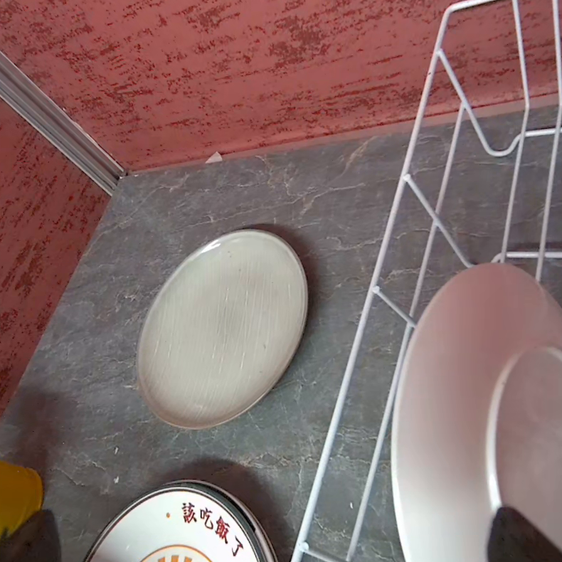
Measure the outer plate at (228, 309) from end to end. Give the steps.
Physical size ≈ 20.4 cm
Edges: (165, 421), (279, 238)
Size in pixels = √((279 − 165)² + (421 − 238)²) = 216 px
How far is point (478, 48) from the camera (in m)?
0.440
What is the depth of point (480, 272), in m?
0.241
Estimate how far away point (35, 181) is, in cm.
73.0
